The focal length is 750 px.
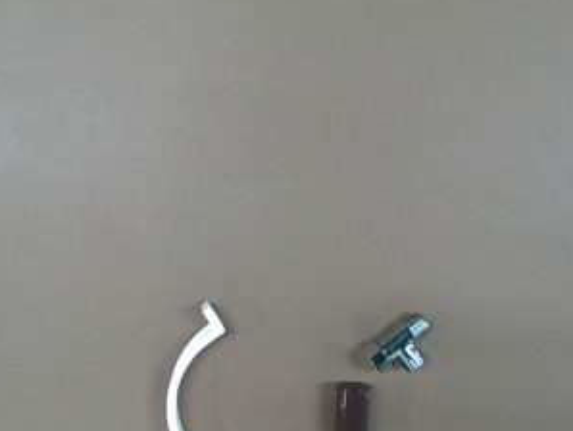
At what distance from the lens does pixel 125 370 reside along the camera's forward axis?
0.64 metres

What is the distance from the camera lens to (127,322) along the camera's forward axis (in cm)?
63.9

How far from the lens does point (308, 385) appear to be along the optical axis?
2.136 feet

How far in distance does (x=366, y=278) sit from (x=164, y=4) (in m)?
0.29

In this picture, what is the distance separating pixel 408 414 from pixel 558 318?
157 mm

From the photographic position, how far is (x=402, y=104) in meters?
0.65

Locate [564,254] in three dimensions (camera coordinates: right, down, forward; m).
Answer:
(0.243, 0.035, 0.666)

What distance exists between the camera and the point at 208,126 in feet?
2.10

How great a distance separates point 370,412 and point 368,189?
19.6cm

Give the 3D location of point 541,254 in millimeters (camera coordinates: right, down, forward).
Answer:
(222, 35, 664)

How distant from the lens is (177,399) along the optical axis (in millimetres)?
642

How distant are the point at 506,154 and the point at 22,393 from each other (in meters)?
0.47

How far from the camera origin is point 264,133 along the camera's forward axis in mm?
645

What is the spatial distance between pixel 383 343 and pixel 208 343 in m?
0.15

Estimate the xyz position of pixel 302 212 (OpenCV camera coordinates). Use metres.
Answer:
(0.013, -0.002, 0.648)

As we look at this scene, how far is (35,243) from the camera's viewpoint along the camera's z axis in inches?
24.88

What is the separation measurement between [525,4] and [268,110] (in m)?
0.24

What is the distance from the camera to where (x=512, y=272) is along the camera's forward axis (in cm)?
66.3
